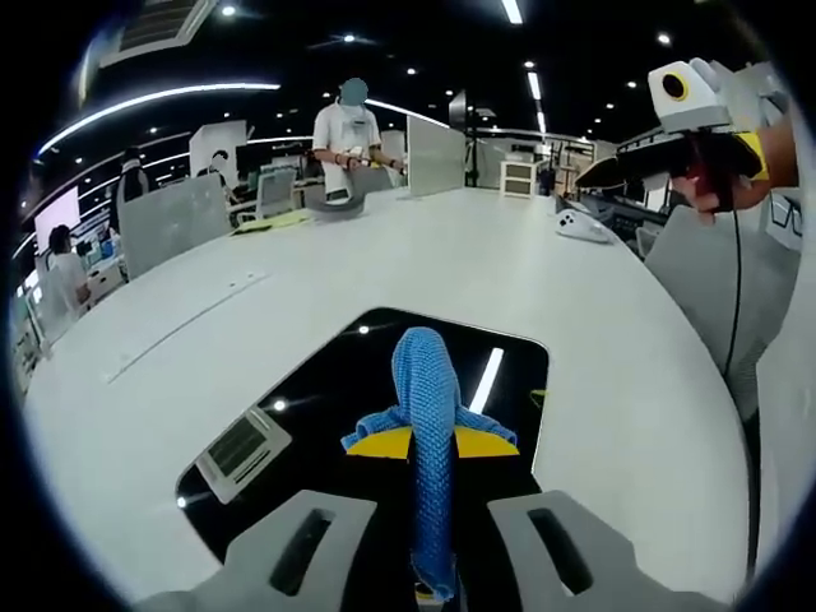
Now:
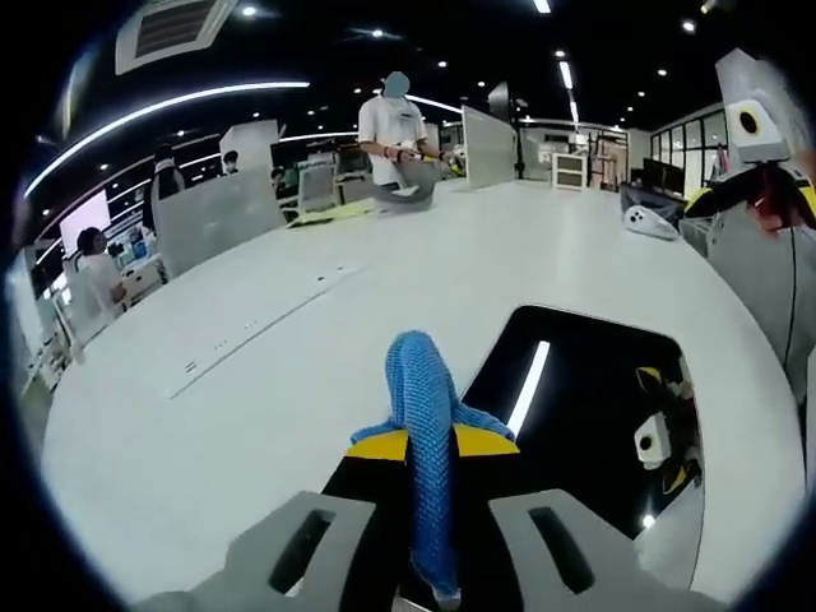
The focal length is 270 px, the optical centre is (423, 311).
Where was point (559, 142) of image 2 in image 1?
[524, 152]
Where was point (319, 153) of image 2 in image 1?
[286, 156]
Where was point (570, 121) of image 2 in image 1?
[537, 132]
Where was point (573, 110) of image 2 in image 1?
[540, 120]
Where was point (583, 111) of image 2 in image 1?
[551, 122]
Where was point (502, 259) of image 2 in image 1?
[392, 264]
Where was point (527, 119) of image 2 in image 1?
[493, 129]
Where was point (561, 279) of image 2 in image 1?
[440, 283]
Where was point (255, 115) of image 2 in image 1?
[226, 115]
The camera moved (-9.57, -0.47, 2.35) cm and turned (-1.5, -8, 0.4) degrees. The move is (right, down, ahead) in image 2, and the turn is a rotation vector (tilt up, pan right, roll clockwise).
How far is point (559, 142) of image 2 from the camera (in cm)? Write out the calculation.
Match in image 1: (524, 152)
Lens distortion: too large to triangulate
Depth by eye: about 470.0 cm
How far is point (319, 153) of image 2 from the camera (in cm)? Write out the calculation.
Match in image 1: (286, 156)
Lens distortion: too large to triangulate
Depth by eye: about 478.1 cm
